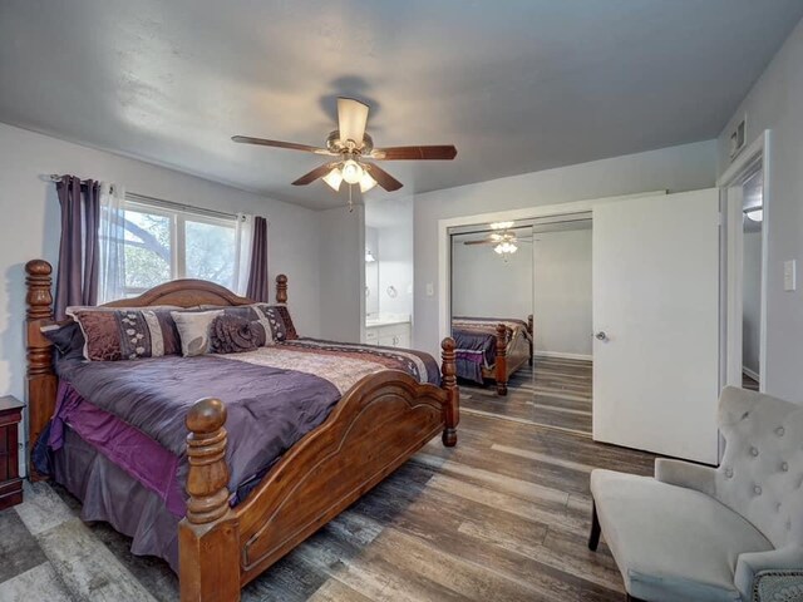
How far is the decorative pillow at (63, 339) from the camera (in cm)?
238.7
